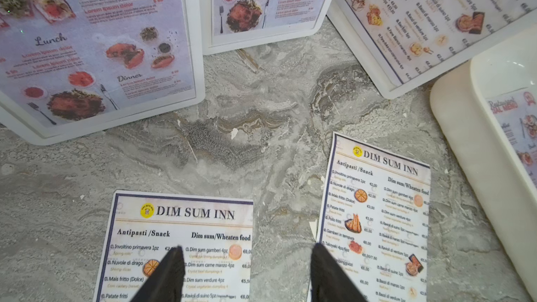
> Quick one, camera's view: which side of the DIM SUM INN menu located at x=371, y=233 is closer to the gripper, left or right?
Left
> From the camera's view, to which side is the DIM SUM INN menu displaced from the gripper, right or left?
Right
